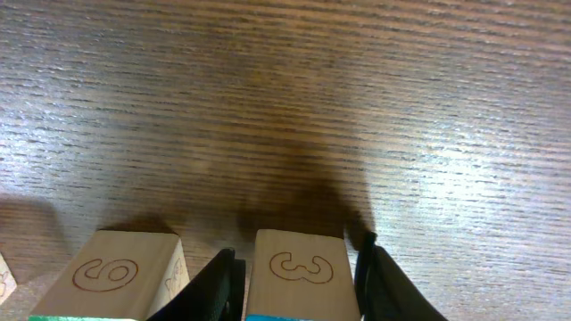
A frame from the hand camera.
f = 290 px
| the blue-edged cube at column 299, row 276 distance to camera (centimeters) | 8.2 |
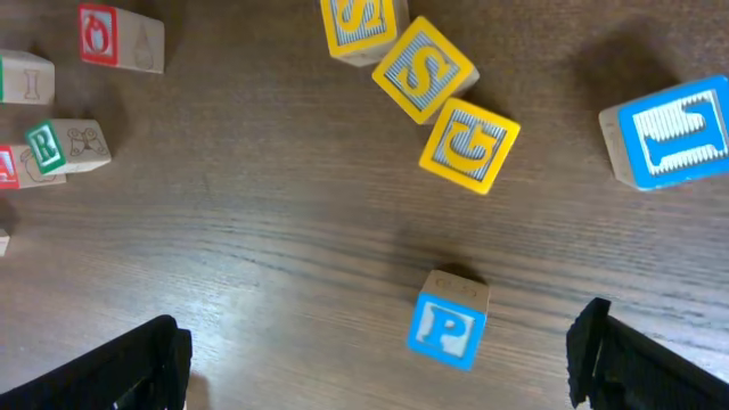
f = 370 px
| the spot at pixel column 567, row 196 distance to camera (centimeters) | 16.3 |
